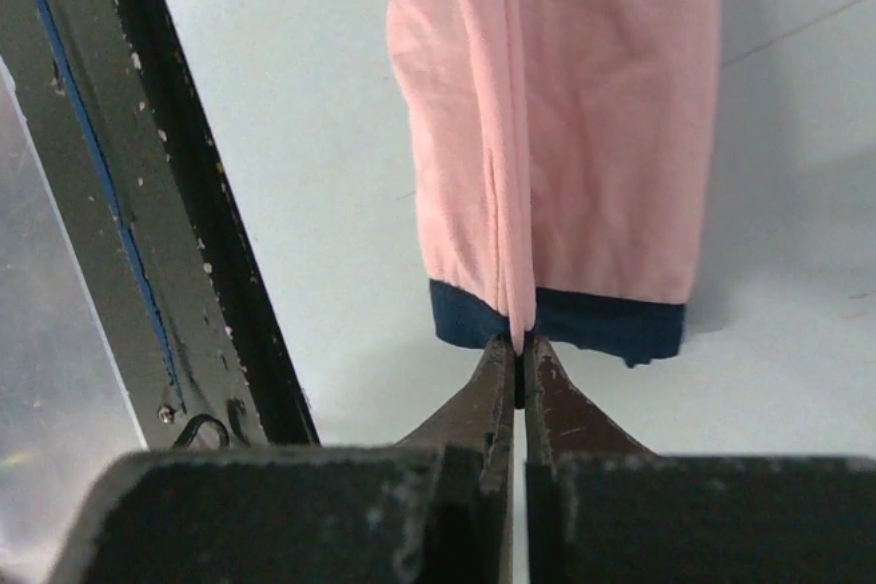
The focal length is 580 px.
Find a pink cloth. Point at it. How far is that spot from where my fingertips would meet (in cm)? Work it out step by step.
Where the fingertips would meet: pixel (522, 348), depth ≈ 14.9 cm
Pink cloth: pixel (556, 51), depth ≈ 15.8 cm
Ahead = object depth - fingertip depth = 15.8 - 14.9 = 0.9 cm
Right of the fingertips ≈ 0.9 cm
Down from the fingertips ≈ -8.1 cm
Total distance = √(ahead² + right² + down²) = √(0.9² + 0.9² + (-8.1)²) = 8.2 cm
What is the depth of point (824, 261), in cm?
14.8
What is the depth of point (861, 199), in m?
0.14
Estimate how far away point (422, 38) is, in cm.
17.1
